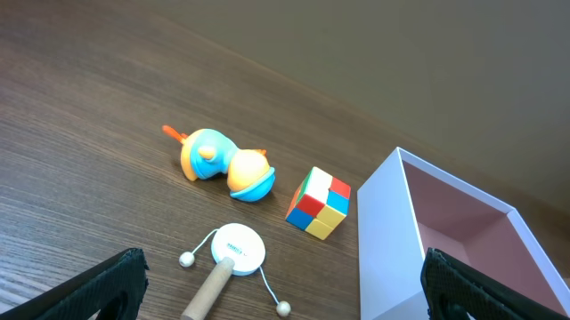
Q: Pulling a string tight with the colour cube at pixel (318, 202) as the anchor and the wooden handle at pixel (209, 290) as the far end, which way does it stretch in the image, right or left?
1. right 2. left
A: 2
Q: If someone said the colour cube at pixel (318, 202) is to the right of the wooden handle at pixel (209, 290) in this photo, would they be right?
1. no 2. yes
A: 2
